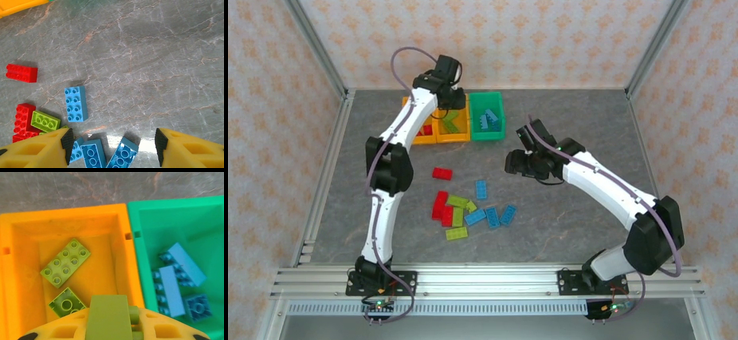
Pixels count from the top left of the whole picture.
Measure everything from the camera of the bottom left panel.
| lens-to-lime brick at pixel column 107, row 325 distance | 0.07 metres. |
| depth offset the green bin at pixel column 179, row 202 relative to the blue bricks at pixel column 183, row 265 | -0.04 metres. |
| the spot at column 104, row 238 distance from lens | 0.23 metres. |
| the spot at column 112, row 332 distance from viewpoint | 0.07 metres. |
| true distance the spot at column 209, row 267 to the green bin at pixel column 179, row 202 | 0.10 metres. |
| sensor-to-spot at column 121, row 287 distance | 0.19 metres. |
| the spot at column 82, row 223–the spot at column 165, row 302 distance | 0.14 metres. |
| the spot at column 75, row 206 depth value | 0.23 metres. |
